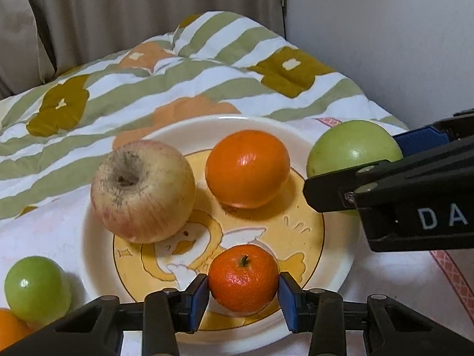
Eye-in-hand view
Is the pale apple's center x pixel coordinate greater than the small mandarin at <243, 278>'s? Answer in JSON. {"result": "no"}
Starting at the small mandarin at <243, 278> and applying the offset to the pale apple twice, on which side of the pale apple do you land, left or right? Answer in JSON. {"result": "left"}
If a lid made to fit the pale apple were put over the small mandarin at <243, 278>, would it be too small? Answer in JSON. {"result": "no"}
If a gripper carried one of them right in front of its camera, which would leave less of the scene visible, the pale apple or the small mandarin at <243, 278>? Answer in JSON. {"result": "the pale apple"}
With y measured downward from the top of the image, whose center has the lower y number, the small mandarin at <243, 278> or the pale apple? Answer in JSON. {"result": "the pale apple"}
